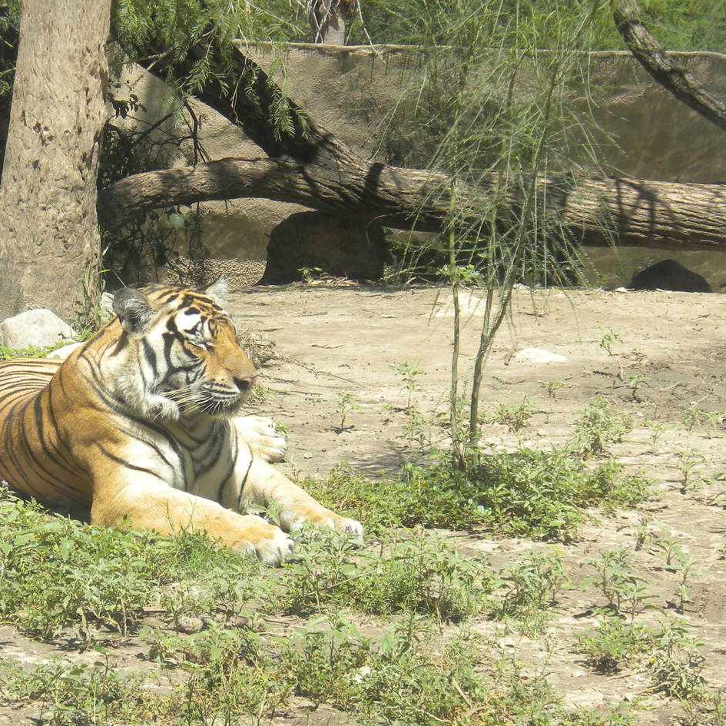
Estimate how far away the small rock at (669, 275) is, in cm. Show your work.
Edge pixels: (628, 285), (711, 288)
Actual span ≈ 34.5 cm
Span in pixels = √((711 - 628)² + (288 - 285)²) = 83 px
Focal length ≈ 3560 px
Depth = focal length · actual span / span in pixels = 3560 · 34.5 / 83 = 1479.8 cm
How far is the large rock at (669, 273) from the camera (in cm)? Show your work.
Edge pixels: (626, 287), (712, 290)
Actual span ≈ 35.3 cm
Span in pixels = √((712 - 626)² + (290 - 287)²) = 86 px
Depth = focal length · actual span / span in pixels = 3560 · 35.3 / 86 = 1461.3 cm
